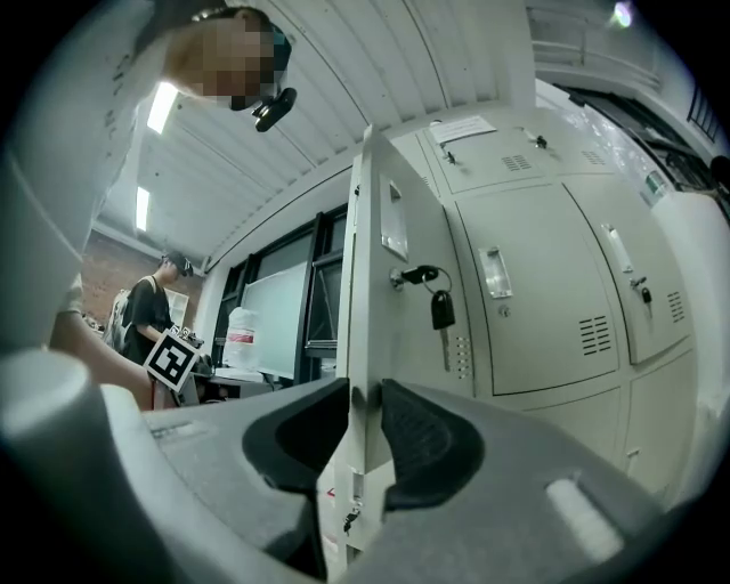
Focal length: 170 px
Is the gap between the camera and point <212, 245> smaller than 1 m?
No

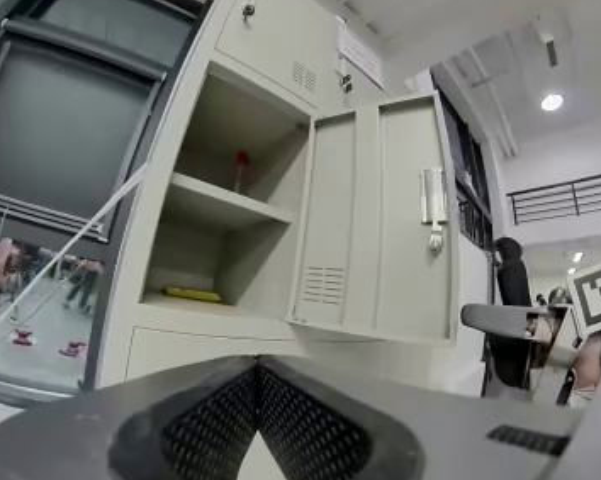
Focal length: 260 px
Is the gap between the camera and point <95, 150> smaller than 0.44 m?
No

